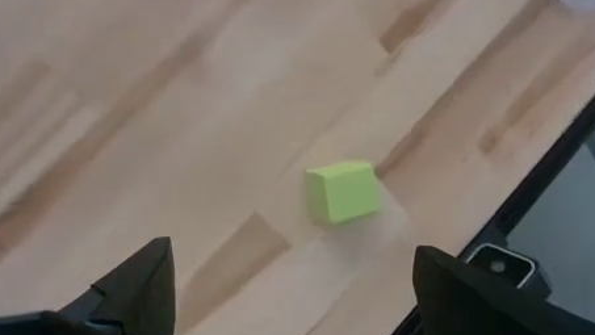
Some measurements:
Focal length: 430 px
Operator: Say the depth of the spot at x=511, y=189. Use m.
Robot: 0.313 m
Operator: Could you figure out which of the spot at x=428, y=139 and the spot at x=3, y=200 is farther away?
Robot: the spot at x=428, y=139
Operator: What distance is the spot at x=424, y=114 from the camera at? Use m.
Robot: 0.282 m
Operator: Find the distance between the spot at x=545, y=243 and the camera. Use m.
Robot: 1.508 m
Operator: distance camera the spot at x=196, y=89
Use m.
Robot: 0.231 m
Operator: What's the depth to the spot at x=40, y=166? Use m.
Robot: 0.207 m
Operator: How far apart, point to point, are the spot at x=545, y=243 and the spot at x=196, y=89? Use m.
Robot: 1.615 m
